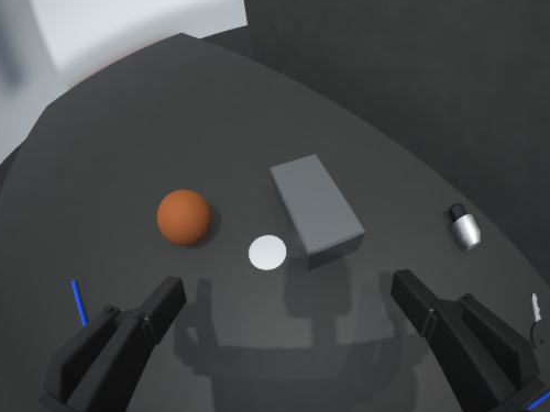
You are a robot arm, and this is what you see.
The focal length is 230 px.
the depth at the coin @ (267, 253)? Measure in centimeters. Use a full sentence.
Answer:
The photo places the coin @ (267, 253) at a depth of 15.6 cm.
How far is the coin @ (267, 253) away from the ball @ (184, 218)? Measure in centimeters. Use a full sentence.
Answer:
distance from the coin @ (267, 253) to the ball @ (184, 218) is roughly 5.9 cm
I need to know if the plug @ (464, 226) is closer than 20 cm to the camera.
Answer:
Yep.
How far does the camera sit from point (171, 334)? Measure in centimeters. Use a full sentence.
Answer:
Relative to the camera, point (171, 334) sits at a depth of 12.9 cm.
What's the z-distance of the ball @ (184, 218) from the camera? Measure in centimeters. Use a full sentence.
Answer:
The distance from the camera to the ball @ (184, 218) is 13.9 cm.
I need to know which is nearer the camera, point (198, 292) or point (528, 123). Use a full sentence.
Answer:
Looking at point (198, 292) and point (528, 123), the camera sits closer to point (198, 292).
